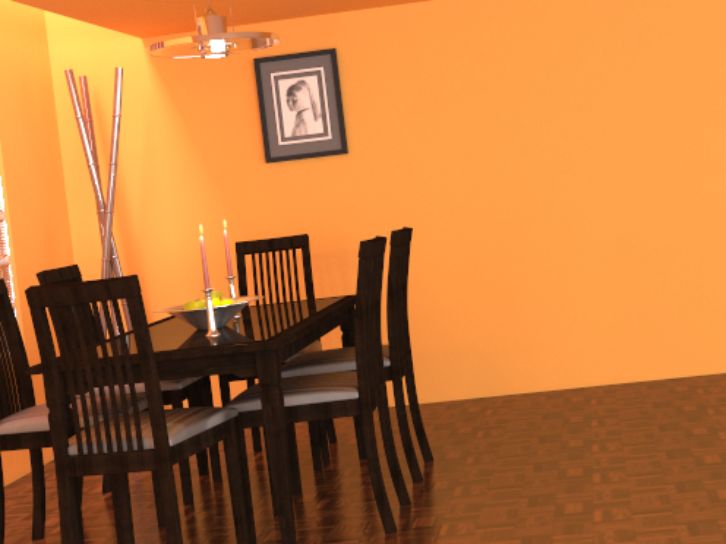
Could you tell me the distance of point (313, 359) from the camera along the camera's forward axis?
424 cm

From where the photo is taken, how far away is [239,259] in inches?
197

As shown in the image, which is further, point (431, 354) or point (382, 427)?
point (431, 354)

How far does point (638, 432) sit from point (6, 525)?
2.11 meters

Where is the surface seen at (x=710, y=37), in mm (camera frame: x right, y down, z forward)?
(1453, -981, 5295)

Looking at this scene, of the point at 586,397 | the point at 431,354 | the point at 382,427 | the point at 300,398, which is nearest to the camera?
the point at 300,398

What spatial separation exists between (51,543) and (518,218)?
7.87 ft

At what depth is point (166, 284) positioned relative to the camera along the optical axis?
5777 millimetres

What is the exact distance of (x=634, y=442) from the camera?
4.31 m

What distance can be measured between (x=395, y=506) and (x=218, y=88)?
8.00 feet

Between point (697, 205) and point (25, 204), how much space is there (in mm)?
2774

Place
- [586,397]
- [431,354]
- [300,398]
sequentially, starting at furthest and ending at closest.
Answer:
1. [431,354]
2. [586,397]
3. [300,398]

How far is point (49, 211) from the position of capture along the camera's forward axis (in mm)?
5629

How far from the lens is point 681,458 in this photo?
3.99 meters

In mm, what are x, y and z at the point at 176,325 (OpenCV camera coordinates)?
(-599, 170, 4271)

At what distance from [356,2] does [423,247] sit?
3.55 feet

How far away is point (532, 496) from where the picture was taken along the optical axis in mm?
3780

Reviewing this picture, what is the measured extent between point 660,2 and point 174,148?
219 cm

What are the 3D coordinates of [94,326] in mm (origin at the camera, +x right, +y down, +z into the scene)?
(-923, 186, 4593)

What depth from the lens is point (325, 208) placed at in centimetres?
563

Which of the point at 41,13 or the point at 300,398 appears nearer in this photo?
the point at 300,398

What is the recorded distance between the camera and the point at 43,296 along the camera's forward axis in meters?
3.18

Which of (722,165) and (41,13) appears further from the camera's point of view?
(41,13)
